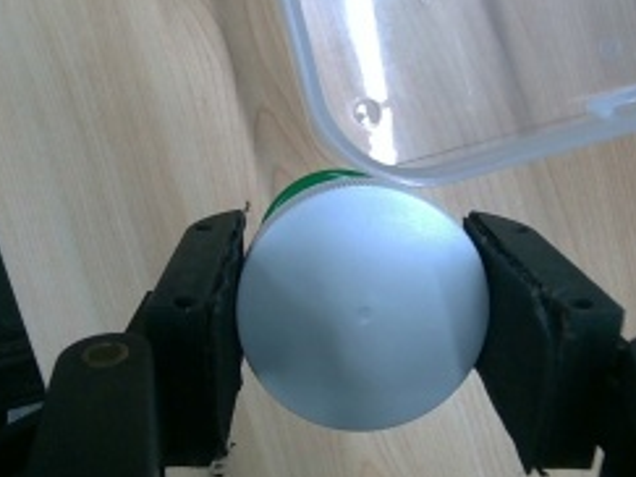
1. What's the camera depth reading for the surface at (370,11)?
25.8 cm
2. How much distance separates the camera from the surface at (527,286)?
8.0 cm
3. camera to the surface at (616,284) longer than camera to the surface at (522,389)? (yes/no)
Yes
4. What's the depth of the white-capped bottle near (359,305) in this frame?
8.9 cm
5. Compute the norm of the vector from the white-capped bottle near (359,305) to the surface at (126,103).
20.3 cm
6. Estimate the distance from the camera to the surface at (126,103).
25.4 cm
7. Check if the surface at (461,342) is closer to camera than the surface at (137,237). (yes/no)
Yes
